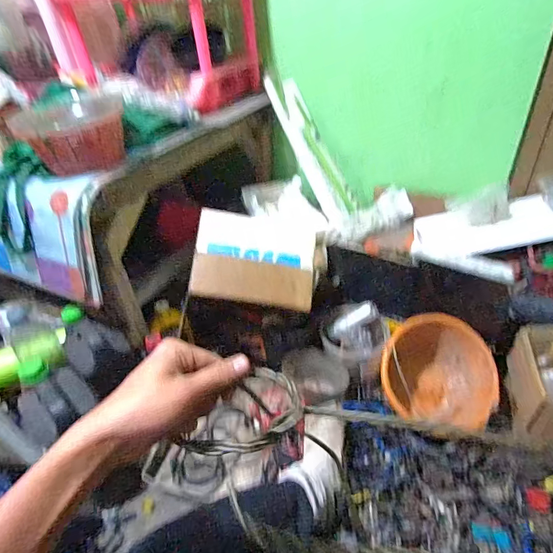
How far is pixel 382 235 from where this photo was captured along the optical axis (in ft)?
3.539

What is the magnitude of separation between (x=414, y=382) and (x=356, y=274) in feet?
0.971

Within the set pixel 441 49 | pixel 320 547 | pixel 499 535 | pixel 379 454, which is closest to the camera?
pixel 320 547

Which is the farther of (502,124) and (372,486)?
(502,124)

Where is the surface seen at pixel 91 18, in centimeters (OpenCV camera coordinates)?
(-54.7, -76.4, 115.4)

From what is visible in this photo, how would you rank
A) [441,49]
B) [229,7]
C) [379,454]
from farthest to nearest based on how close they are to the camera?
[229,7] > [441,49] > [379,454]

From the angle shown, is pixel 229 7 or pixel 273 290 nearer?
pixel 273 290

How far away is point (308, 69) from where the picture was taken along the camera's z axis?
3.618ft

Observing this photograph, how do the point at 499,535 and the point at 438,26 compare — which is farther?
the point at 438,26

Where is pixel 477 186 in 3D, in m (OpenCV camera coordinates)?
(0.531, -0.236, 1.005)

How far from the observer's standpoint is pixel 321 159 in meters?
1.099

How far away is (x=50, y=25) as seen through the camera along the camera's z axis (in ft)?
3.358

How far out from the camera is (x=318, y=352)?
3.134ft

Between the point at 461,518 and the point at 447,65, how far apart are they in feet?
3.154

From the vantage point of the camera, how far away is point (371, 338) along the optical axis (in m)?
0.929

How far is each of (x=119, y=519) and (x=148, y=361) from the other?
26.73 inches

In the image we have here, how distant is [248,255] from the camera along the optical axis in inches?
32.88

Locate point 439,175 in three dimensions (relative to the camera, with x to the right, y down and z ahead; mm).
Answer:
(447, -275, 1046)

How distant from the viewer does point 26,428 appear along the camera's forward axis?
0.747 metres

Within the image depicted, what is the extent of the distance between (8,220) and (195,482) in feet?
2.223

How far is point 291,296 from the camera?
84.1 centimetres

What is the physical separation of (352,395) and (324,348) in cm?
12.8

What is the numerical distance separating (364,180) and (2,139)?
3.063 feet
